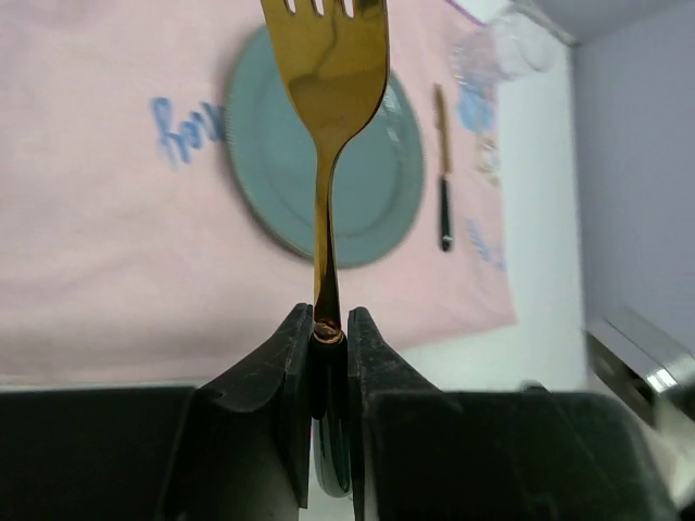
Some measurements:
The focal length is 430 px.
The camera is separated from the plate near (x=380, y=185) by 415 mm.
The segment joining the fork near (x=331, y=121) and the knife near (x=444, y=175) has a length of 386 mm.
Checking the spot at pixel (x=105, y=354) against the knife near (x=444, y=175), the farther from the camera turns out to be the knife near (x=444, y=175).
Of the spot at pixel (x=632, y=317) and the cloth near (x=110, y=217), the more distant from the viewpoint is the cloth near (x=110, y=217).
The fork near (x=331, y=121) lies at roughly 125 mm from the camera.
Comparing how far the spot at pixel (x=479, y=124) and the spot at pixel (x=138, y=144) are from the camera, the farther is the spot at pixel (x=479, y=124).
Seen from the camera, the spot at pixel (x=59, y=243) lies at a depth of 247 mm.
